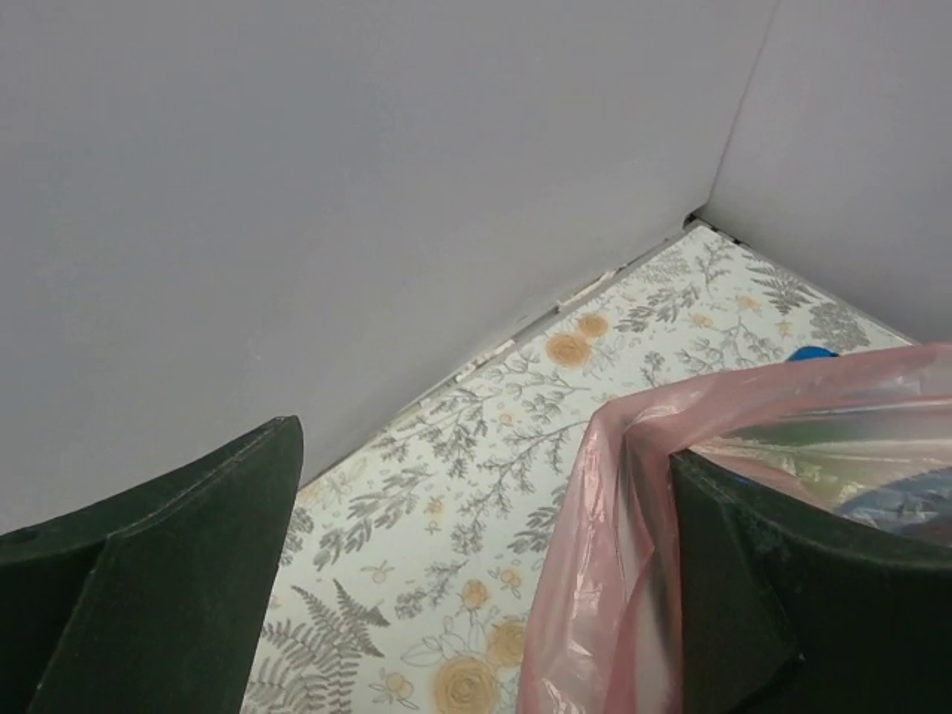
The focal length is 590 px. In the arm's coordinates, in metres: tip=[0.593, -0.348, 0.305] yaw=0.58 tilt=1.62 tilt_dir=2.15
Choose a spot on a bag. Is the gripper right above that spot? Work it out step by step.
Bag: at (841, 435)
Going straight down, the gripper lands at: (455, 697)
Gap right in the image ~ 0.109 m
Gap up in the image ~ 0.009 m
Image right, in the arm's axes = (cos(yaw), sin(yaw)) = (cos(0.58), sin(0.58)) = (0.836, 0.548)
Image up, in the arm's axes = (-sin(yaw), cos(yaw)) = (-0.548, 0.836)
Move = gap right * image right + gap up * image up = 0.109 * (0.836, 0.548) + 0.009 * (-0.548, 0.836) = (0.086, 0.067) m
Goal = tip + move = (0.593, -0.348) + (0.086, 0.067) = (0.679, -0.281) m
Distance to move = sqrt(0.086**2 + 0.067**2) = 0.109 m
Lined up (within 0.02 m)? 0.109 >= 0.02, so no
